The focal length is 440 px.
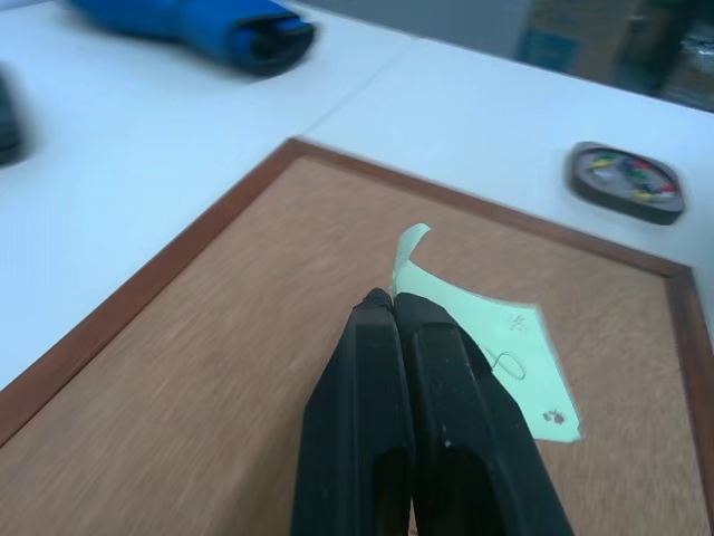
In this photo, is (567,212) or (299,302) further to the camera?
(567,212)

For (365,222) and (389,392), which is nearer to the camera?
(389,392)

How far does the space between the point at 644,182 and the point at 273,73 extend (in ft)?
1.206

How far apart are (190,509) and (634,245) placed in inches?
12.72

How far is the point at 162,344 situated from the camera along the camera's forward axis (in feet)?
0.652

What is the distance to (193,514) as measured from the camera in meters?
0.152

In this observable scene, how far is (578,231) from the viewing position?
301mm

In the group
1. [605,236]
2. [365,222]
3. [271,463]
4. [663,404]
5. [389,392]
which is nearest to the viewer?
[389,392]

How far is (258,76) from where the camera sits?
454 millimetres

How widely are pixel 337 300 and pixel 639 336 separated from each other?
6.56 inches

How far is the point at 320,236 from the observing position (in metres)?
0.265

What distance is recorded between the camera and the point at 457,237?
0.923 ft

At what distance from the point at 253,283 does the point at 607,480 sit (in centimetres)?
18.4

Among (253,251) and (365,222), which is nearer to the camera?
(253,251)

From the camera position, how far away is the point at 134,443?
0.546 ft

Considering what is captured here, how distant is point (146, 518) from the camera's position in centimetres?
15.0

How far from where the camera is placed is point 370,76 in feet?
1.615

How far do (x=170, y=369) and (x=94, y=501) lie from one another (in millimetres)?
56

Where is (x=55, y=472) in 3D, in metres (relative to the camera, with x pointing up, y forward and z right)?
(-0.073, 0.156, -0.108)

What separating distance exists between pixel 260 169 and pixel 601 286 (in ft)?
0.768

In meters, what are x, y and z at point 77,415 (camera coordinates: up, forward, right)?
(-0.058, 0.172, -0.110)

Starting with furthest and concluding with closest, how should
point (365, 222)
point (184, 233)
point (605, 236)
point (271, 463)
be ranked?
point (605, 236)
point (365, 222)
point (184, 233)
point (271, 463)

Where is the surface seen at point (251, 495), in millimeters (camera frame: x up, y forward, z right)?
(-82, 159, -38)
